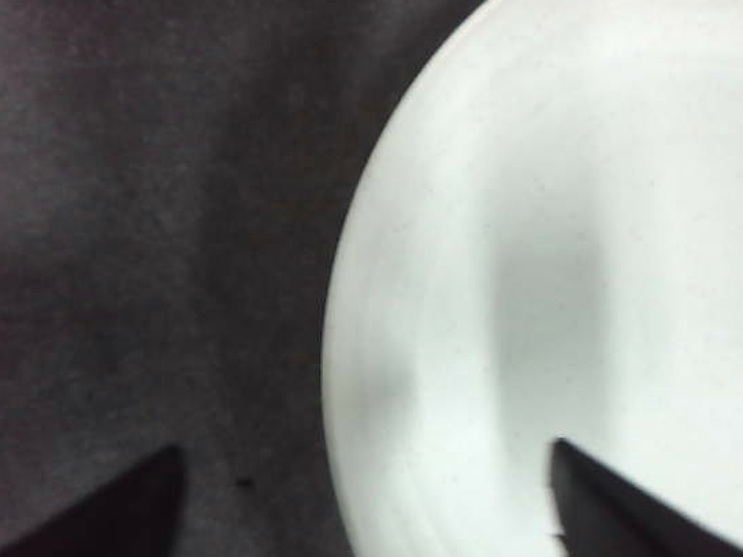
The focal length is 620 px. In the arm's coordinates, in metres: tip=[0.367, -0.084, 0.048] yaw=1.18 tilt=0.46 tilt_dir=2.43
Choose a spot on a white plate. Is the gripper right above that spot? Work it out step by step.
White plate: pixel (567, 255)
Going straight down, the gripper lands at: (370, 456)
Offset right in the picture ~ 0.053 m
Offset up in the picture ~ 0.045 m
Picture right, in the arm's axes = (cos(yaw), sin(yaw)) = (cos(1.18), sin(1.18)) = (0.381, 0.925)
Picture up, in the arm's axes = (-sin(yaw), cos(yaw)) = (-0.925, 0.381)
Move = offset right * picture right + offset up * picture up = 0.053 * (0.381, 0.925) + 0.045 * (-0.925, 0.381) = (-0.021, 0.066) m
Target = tip + move = (0.367, -0.084) + (-0.021, 0.066) = (0.346, -0.018) m
Distance to move = sqrt((-0.021)**2 + 0.066**2) = 0.069 m
Lined up (within 0.02 m)? 0.069 >= 0.02, so no
